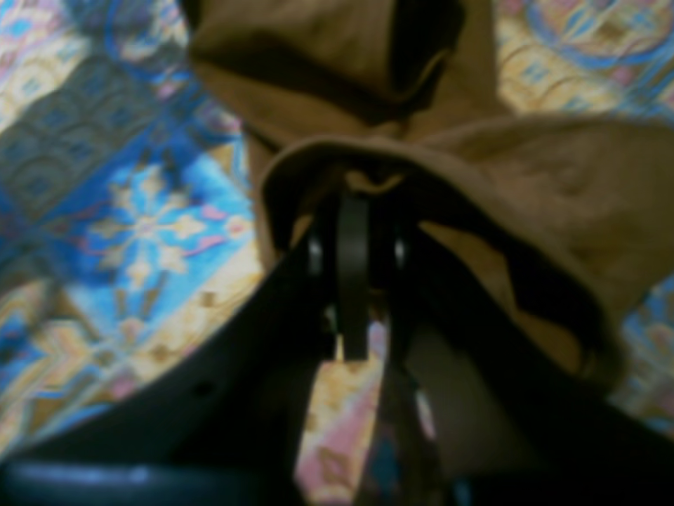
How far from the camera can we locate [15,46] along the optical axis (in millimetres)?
236

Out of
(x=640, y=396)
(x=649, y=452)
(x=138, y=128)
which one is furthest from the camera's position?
(x=138, y=128)

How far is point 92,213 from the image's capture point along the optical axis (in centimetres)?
20.6

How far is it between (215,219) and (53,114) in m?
0.114

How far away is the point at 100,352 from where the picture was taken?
0.622 feet

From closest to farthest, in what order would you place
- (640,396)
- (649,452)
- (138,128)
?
(649,452) < (640,396) < (138,128)

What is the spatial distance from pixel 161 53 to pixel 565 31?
223mm

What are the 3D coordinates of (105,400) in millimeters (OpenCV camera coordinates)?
(-105, 67, 184)

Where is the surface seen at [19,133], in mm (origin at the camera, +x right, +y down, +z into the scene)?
(-172, -65, 222)

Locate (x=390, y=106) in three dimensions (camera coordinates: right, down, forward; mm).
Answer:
(25, -68, 177)

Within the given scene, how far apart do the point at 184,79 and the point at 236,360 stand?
0.664 ft

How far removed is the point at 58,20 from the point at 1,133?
7.5cm

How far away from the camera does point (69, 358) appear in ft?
0.626

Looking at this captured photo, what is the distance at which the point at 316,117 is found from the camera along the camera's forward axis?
6.97 inches

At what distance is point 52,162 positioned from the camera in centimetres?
21.5

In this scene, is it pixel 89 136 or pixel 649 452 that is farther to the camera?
pixel 89 136

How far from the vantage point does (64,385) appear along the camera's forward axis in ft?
0.616

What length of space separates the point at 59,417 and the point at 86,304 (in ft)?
0.169

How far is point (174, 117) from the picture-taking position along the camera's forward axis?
0.699ft

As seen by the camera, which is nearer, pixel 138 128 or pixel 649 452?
pixel 649 452

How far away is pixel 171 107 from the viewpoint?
215mm

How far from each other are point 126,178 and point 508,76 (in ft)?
0.675

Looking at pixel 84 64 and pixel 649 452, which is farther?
pixel 84 64
